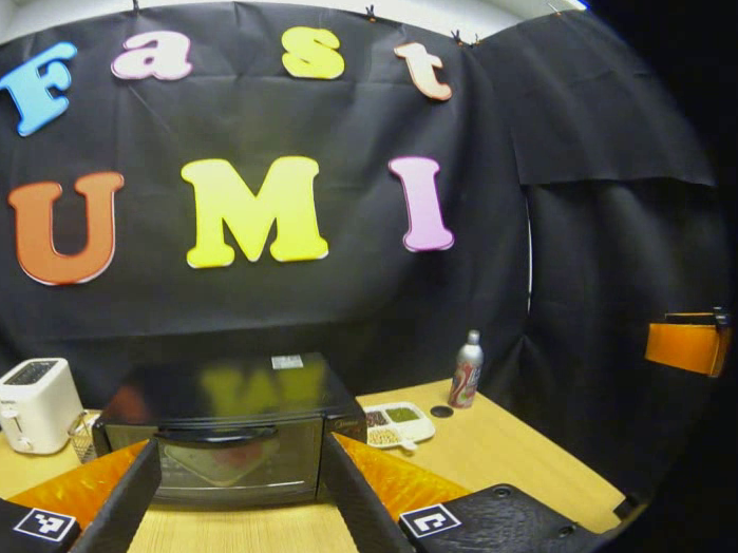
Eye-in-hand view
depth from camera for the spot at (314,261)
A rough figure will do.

80 centimetres.

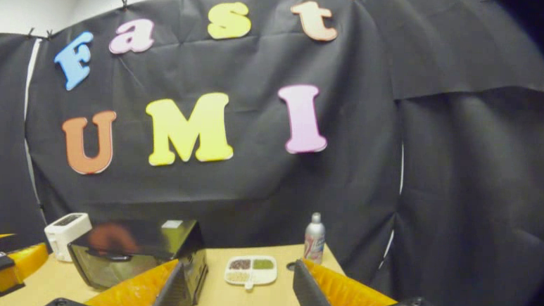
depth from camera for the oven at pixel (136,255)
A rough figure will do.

38 centimetres.

